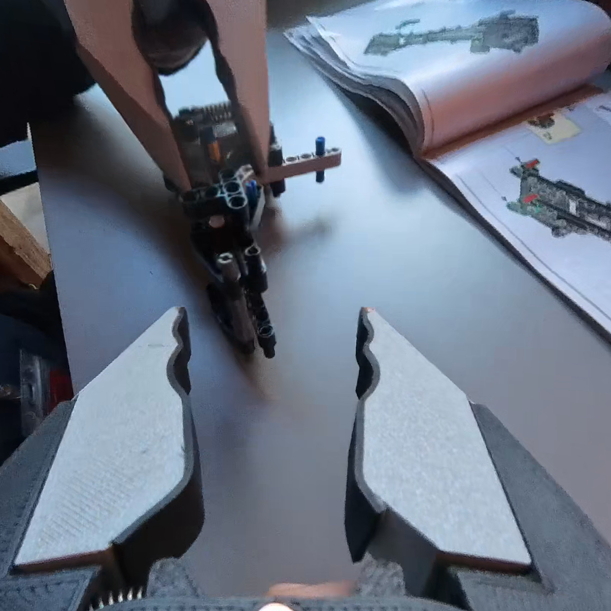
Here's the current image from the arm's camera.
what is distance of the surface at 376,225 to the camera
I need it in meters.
Approx. 0.235m

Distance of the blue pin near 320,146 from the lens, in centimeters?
Approx. 22.4cm

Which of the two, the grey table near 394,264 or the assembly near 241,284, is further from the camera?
The grey table

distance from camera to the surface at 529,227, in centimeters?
Approx. 22.5cm

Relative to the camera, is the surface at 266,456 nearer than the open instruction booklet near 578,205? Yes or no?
Yes

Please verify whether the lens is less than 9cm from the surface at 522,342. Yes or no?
No

